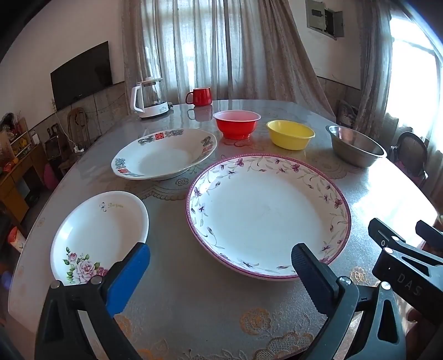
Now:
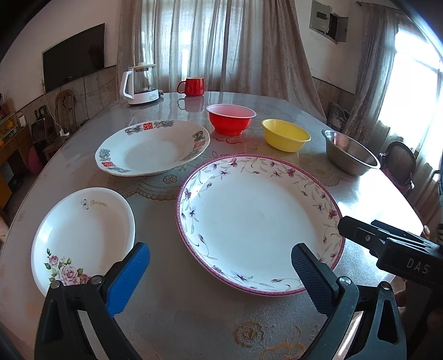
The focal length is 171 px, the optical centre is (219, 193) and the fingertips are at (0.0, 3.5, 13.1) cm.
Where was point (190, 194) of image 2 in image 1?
[200, 193]
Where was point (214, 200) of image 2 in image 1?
[222, 197]
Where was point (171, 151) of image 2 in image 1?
[181, 156]
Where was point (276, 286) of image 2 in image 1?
[282, 272]
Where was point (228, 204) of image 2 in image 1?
[236, 200]
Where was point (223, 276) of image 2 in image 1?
[229, 262]
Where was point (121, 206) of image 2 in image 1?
[136, 207]
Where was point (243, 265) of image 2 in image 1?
[249, 253]
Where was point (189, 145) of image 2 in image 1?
[198, 150]
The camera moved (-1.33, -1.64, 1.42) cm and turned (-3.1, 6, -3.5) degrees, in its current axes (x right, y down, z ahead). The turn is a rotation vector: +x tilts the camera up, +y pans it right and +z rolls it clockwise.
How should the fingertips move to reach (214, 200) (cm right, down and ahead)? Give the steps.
Same point in image 1: (222, 197)
Lens distortion: small
Corrected for the turn = (222, 197) rotated by (3.1, -6, 3.5) degrees = (204, 187)
Disparity in y = 187 - 200 = -13 px
Pixels from centre = 187 - 193 = -6 px
Depth = (focal length × move down - pixels from centre × move ahead) / disparity = (171 × (-1.64) - (-6) × 1.42) / (-13) = (-280.44 - (-8.52)) / (-13) = -271.92 / (-13) = 20.9 cm
Right of the camera = (x - centre x) × depth / focal length = (214 - 219) × 20.9 / 171 = -0.6 cm
Down from the camera = (y - centre y) × depth / focal length = (200 - 193) × 20.9 / 171 = 0.9 cm
From the fingertips = (right, down, depth) - fingertips = (-0.6, 0.9, 20.9) - (0.0, 3.5, 13.1) = (-0.6, -2.6, 7.8) cm
Would the fingertips close on that exact spot? no
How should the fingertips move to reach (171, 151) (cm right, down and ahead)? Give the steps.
Same point in image 1: (181, 156)
Lens distortion: small
Corrected for the turn = (181, 156) rotated by (3.1, -6, 3.5) degrees = (164, 142)
Disparity in y = 142 - 151 = -9 px, too small to triangulate
Estimated depth ≈ 28.9 cm
Right of the camera ≈ -8.7 cm
Down from the camera ≈ -7.5 cm
From the fingertips = (right, down, depth) - fingertips = (-8.7, -7.5, 28.9) - (0.0, 3.5, 13.1) = (-8.7, -11.0, 15.8) cm
Would the fingertips close on that exact spot? no
